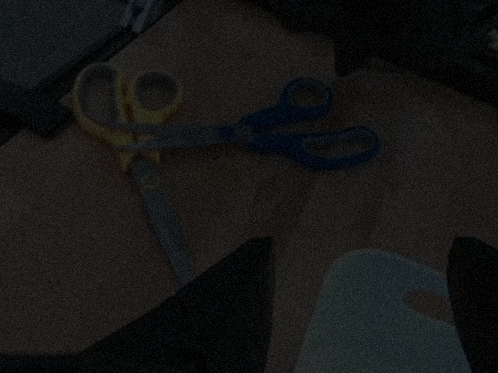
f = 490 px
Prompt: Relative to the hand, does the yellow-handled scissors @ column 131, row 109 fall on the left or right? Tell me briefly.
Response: Left, I think.

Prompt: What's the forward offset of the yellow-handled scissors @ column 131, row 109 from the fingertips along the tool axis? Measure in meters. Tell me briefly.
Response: 0.234 metres in the pointing direction.

